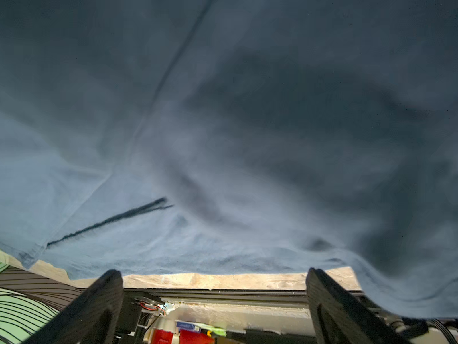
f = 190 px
Operator: Work out how far left or right the whole t-shirt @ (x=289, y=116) is from the claw. Tell me briefly.
Robot: 1.2in to the right, approximately.
Operator: If the gripper moves 1in in the direction it points, is it still short of the whole t-shirt, or not? (yes/no)
Robot: no
Operator: how far up or down should you move the gripper, in its own frame, to line up on the whole t-shirt? Tell me briefly.
Robot: Approximately 2.8in up.
